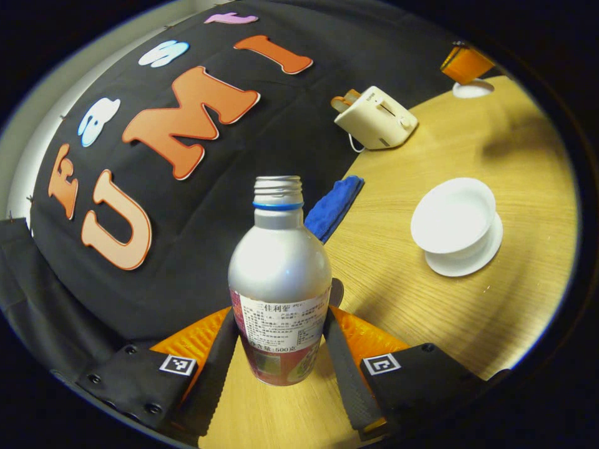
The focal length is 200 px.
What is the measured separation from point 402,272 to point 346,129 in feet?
1.478

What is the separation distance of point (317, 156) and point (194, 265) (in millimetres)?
470

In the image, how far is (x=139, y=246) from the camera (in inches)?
15.47

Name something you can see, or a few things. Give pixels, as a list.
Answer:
- white saucer (469, 260)

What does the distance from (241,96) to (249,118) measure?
0.086 m

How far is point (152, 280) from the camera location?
0.417 metres

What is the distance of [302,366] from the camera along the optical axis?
0.348 feet

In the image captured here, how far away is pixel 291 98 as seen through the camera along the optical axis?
466 mm

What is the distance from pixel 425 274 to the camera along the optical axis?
0.481 ft

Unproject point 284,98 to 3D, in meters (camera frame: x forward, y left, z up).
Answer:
(0.458, 0.030, 0.405)

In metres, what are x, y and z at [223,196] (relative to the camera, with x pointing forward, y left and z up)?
(0.448, 0.182, 0.078)

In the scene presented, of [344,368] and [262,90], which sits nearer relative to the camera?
[344,368]

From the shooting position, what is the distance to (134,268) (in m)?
0.396

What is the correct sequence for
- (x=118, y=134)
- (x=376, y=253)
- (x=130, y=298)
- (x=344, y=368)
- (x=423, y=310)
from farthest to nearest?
(x=130, y=298) > (x=118, y=134) > (x=376, y=253) > (x=423, y=310) > (x=344, y=368)

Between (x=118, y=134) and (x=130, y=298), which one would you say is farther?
(x=130, y=298)

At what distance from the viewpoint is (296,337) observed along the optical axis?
93 mm

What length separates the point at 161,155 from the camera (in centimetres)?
37.7

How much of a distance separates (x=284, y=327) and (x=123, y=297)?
0.642m
